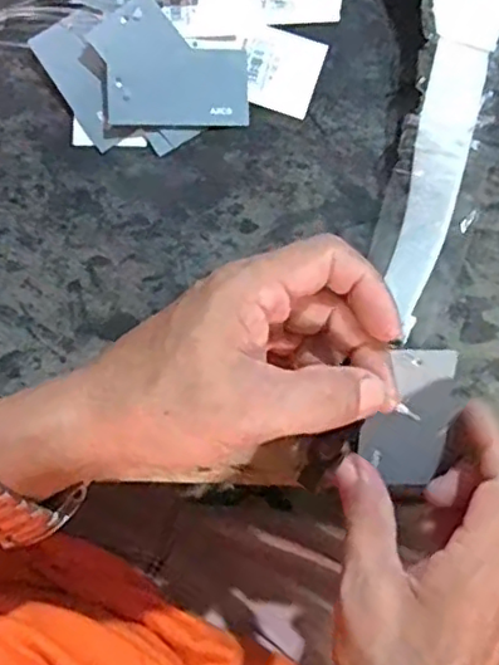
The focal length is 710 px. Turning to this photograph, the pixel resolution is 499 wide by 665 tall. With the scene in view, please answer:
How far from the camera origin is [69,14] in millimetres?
364

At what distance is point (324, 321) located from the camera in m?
0.301

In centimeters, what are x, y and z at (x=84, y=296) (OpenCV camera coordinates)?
(-8.3, -1.9, 35.7)

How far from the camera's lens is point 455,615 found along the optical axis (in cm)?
28.8

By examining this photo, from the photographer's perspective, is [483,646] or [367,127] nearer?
[483,646]

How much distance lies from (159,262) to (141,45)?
0.371 ft

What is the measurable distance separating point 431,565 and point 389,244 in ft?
0.488

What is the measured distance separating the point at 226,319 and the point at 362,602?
0.129 meters

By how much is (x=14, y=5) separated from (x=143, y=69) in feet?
0.272

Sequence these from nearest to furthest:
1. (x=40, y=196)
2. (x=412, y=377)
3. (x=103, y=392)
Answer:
1. (x=103, y=392)
2. (x=412, y=377)
3. (x=40, y=196)

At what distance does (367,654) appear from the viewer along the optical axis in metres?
0.288

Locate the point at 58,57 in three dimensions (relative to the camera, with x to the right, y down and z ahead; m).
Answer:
(-0.101, -0.145, 0.365)

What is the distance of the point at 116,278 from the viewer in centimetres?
35.8

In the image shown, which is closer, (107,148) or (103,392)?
(103,392)

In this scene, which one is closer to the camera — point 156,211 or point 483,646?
point 483,646

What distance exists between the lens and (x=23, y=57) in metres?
0.370

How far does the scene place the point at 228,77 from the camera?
1.205 feet

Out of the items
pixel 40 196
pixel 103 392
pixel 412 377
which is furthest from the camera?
pixel 40 196

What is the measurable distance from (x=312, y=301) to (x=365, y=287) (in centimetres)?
2.4

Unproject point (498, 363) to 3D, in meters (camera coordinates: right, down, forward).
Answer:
(0.121, 0.015, 0.351)

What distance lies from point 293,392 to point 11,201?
192 mm

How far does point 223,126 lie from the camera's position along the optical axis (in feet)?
1.209

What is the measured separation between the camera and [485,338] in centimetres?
35.4
